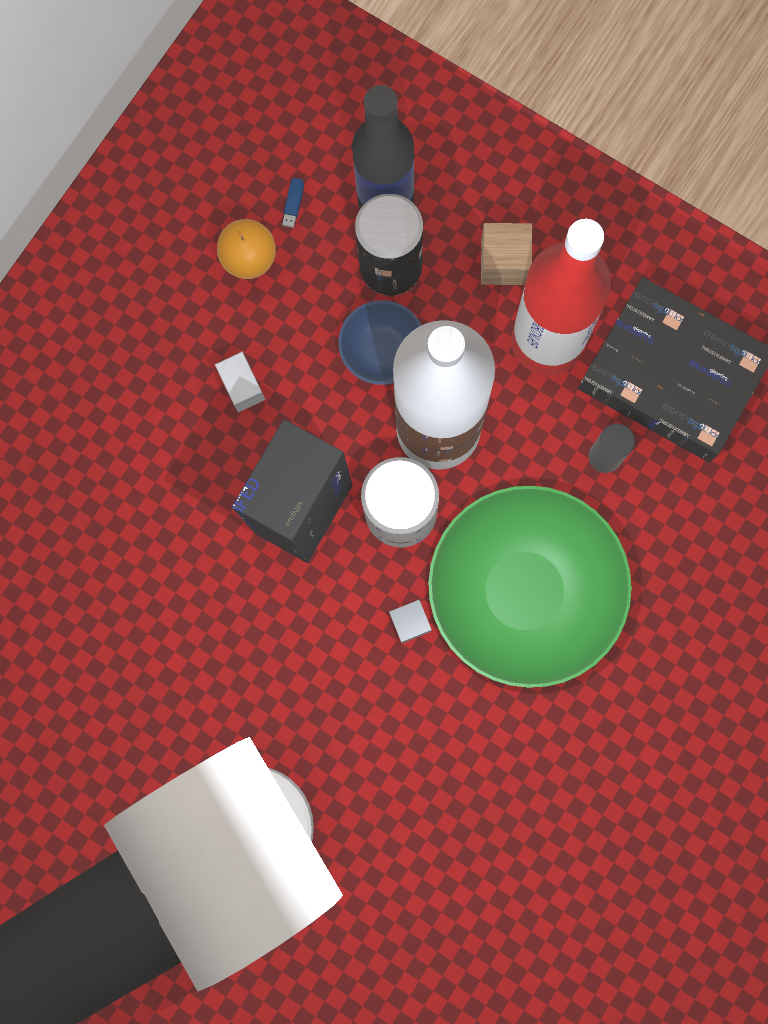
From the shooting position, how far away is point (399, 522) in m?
1.214

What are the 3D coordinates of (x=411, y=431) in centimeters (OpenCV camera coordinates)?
(2.6, -7.5, 119.9)

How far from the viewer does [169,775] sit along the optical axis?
1291 millimetres

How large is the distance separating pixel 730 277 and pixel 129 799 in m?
0.823

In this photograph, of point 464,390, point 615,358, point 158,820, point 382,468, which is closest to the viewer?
point 158,820

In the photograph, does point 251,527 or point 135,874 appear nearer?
point 135,874

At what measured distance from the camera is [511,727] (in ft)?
4.236

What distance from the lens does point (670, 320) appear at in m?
1.306

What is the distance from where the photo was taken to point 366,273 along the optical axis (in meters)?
1.321

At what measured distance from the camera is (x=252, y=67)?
4.611ft

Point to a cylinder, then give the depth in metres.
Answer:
(611,448), 1.249 metres

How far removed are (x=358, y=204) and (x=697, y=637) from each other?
1.882 ft

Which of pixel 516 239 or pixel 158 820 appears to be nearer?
pixel 158 820

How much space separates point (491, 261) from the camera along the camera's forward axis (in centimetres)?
131.5

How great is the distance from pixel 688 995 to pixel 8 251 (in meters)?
1.072

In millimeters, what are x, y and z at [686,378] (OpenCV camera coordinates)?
(305, -135, 1297)

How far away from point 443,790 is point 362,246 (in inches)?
21.38

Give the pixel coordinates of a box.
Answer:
[294, 491]

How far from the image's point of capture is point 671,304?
1309mm
